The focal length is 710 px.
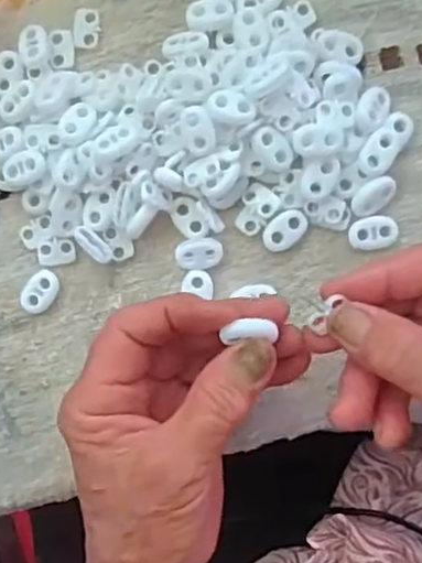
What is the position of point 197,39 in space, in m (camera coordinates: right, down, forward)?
(-0.007, -0.113, 0.337)

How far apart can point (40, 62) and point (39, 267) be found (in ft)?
0.324

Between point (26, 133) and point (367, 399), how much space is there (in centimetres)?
19.6

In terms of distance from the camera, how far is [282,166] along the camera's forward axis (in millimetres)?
335

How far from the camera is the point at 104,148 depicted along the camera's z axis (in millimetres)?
325

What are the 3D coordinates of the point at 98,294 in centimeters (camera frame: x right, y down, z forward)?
(-5.6, 0.7, 34.7)

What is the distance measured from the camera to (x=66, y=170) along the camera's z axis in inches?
12.99

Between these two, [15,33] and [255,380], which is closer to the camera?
[255,380]

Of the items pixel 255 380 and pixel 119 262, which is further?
pixel 119 262

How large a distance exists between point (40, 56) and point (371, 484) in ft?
0.944

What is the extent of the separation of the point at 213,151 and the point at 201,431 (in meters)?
0.133

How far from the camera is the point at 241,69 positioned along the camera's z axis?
33.1 centimetres

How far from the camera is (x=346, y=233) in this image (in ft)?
1.134

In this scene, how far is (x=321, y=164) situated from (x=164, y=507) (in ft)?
0.556

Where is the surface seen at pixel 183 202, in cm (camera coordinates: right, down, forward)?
(-1.4, -3.8, 34.4)

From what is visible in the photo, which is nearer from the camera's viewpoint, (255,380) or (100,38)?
(255,380)

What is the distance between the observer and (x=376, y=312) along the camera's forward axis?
280 millimetres

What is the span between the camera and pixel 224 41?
340 millimetres

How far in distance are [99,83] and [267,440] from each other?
19.1cm

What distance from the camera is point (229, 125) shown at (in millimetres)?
328

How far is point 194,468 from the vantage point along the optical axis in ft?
0.872
